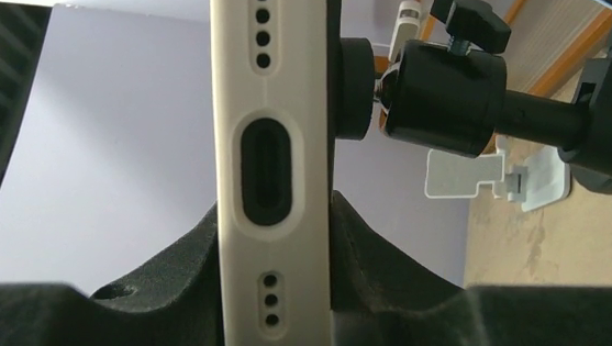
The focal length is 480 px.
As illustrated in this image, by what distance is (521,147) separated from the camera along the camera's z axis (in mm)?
629

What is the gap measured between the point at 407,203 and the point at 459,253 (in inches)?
4.78

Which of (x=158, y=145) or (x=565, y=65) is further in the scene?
(x=158, y=145)

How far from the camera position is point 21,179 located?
0.936 metres

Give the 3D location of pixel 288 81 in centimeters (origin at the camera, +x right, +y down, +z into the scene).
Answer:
(-0.3, -1.4, 7.4)

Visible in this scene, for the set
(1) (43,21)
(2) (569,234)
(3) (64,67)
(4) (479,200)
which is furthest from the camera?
(1) (43,21)

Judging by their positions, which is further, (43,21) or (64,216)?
(43,21)

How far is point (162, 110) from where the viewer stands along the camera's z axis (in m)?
0.949

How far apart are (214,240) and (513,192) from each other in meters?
0.549

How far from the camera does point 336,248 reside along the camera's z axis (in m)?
0.100

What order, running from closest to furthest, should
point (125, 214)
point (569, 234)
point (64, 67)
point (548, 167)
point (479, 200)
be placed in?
point (569, 234) < point (548, 167) < point (479, 200) < point (125, 214) < point (64, 67)

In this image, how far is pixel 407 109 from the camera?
0.218 metres

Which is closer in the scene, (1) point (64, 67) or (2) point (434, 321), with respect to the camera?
(2) point (434, 321)

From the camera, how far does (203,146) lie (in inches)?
36.42

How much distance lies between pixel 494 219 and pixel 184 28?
2.309 feet

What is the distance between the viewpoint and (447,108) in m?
0.215

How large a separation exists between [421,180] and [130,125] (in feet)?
1.895

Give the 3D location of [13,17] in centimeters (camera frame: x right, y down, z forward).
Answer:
(-146.7, -78.2, 229.2)

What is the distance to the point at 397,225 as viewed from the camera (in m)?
0.854

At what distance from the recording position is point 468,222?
2.744 ft

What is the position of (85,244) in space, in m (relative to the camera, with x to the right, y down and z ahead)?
(-0.422, 0.136, 0.899)

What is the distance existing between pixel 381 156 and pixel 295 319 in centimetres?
81.4
